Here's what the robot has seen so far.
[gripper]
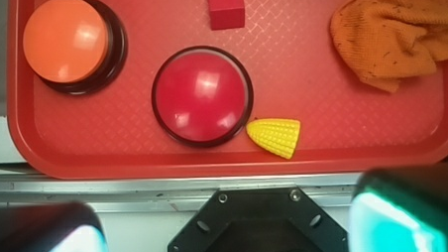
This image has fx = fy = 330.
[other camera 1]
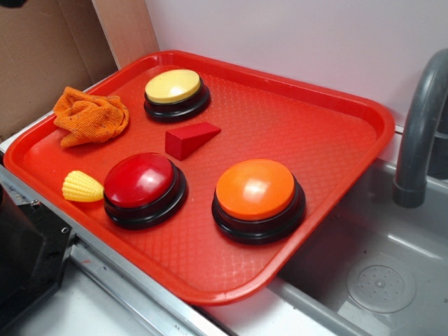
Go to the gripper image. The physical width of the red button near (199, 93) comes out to 8.1 cm.
